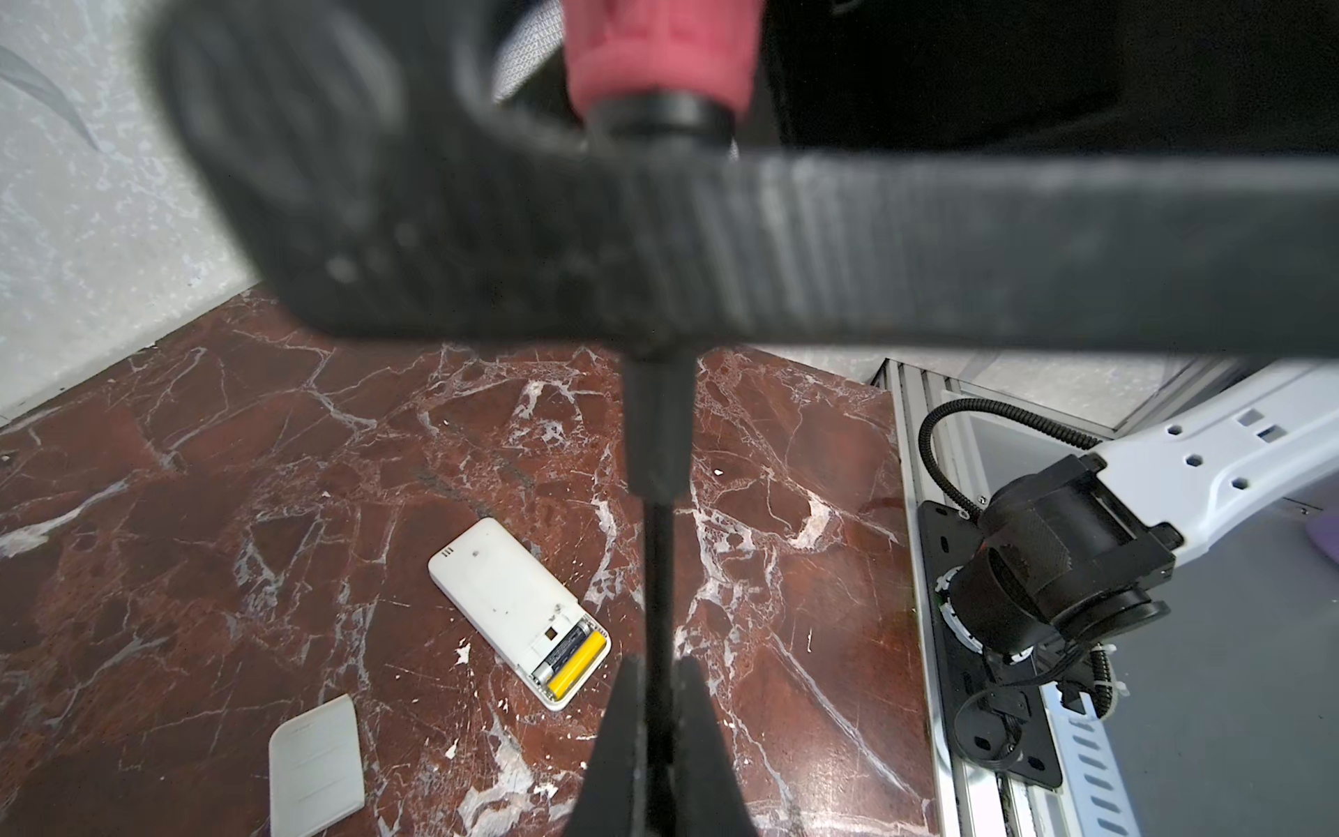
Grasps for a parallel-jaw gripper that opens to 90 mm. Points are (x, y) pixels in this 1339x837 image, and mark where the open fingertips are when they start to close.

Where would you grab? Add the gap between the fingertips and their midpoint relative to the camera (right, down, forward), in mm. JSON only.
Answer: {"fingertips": [[470, 655], [560, 567]], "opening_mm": 77, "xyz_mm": [-102, 123, 323]}

